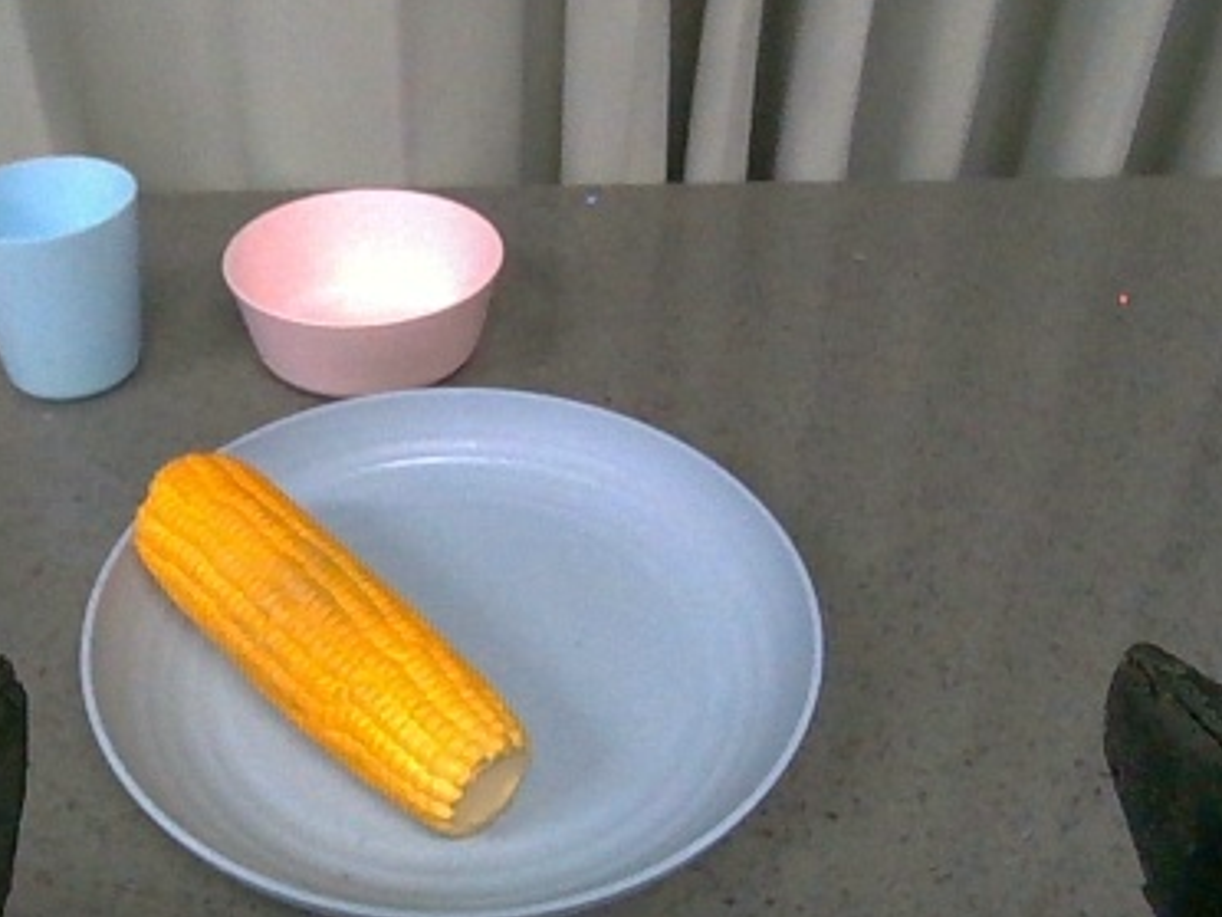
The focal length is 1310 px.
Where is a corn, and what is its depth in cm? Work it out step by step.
Pixel: (326, 639)
Opposite edges: (271, 699), (385, 585)
Span in pixels = √((385 - 271)² + (699 - 585)²) = 161 px
Physical span ≈ 4.6 cm
Depth = focal length · physical span / span in pixels = 1310 · 4.6 / 161 = 37.4 cm
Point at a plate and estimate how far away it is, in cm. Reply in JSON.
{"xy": [589, 557], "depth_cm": 45.8}
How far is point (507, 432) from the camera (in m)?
0.497
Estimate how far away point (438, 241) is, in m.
0.609
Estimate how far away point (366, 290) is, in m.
0.619
